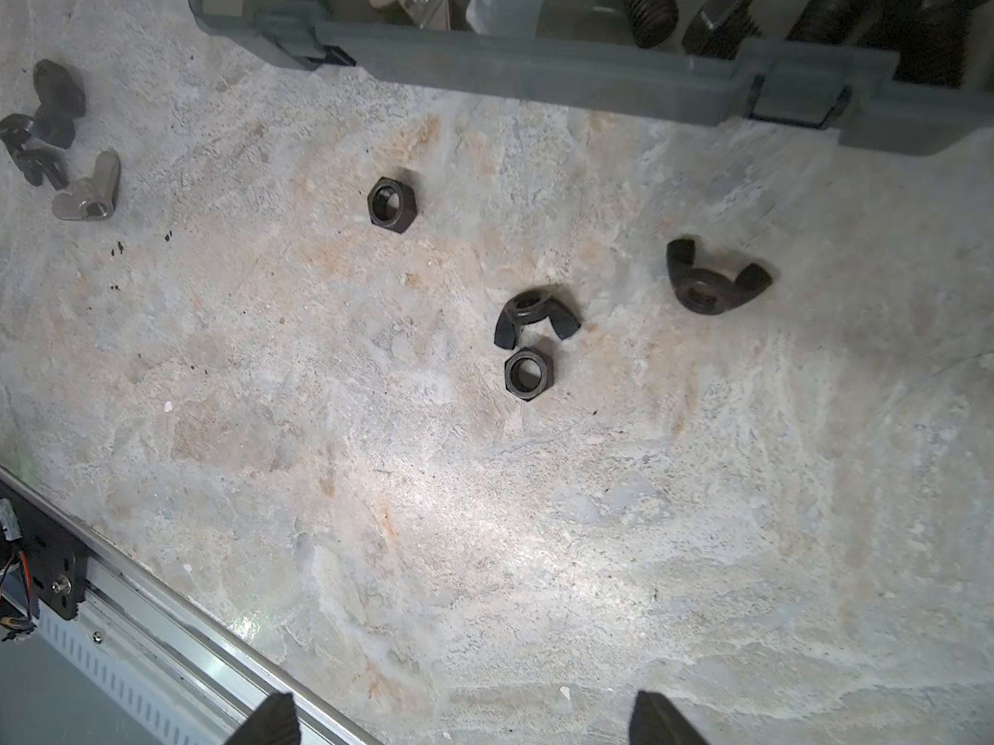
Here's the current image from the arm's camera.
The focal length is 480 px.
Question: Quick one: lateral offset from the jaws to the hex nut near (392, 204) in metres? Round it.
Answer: left by 0.03

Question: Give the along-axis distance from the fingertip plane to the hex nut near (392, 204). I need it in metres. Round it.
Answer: 0.20

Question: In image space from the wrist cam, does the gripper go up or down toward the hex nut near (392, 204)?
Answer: up

